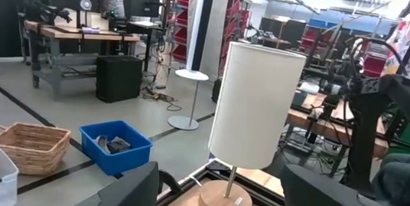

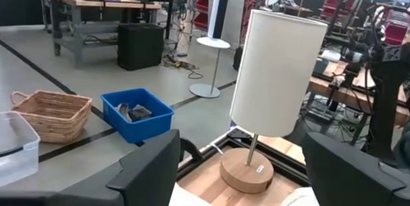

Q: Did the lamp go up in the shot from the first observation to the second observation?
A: yes
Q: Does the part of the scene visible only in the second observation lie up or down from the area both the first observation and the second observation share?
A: down
